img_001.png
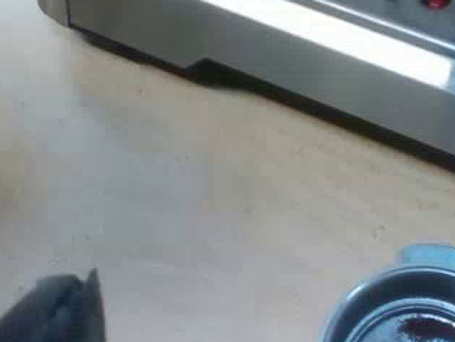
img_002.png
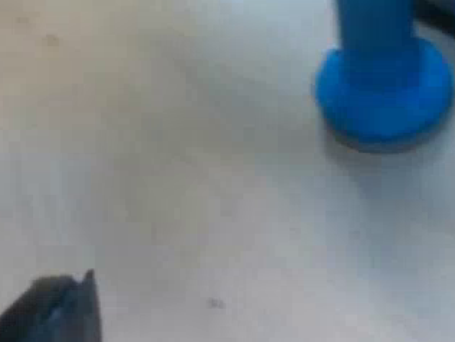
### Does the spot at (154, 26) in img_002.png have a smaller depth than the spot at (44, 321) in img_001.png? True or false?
false

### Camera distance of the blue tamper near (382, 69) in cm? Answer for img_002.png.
29.9 centimetres

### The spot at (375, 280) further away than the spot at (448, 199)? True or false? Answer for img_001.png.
false

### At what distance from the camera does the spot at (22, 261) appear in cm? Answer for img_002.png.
32.0 centimetres

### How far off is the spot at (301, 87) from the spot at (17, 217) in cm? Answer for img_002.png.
11.7 centimetres

